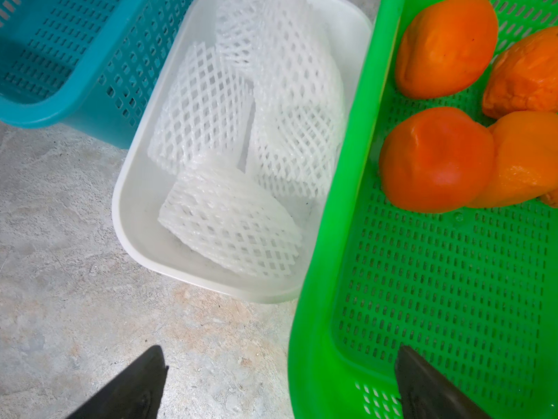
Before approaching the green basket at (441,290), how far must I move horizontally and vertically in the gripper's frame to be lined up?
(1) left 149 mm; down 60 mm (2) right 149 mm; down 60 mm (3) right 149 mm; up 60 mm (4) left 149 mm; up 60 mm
(2)
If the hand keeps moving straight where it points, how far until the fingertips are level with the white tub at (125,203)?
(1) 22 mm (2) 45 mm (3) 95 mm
(3)
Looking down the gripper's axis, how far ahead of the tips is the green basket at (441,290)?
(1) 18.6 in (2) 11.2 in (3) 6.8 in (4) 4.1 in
(4)
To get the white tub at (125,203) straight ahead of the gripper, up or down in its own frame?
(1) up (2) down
(1)
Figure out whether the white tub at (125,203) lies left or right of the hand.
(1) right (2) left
(2)
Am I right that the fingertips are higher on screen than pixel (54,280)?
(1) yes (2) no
(2)
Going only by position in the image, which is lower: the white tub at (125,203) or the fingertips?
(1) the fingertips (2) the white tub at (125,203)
(1)
